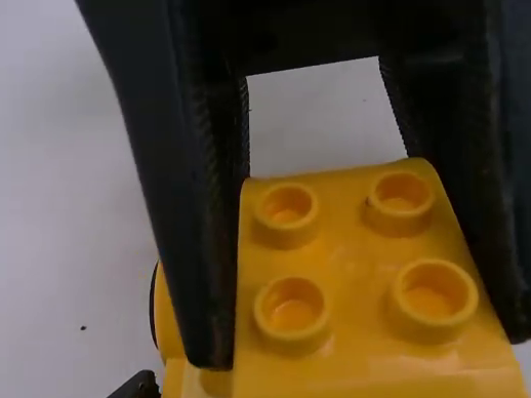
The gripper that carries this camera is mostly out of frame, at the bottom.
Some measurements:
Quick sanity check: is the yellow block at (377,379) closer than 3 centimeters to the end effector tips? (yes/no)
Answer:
No
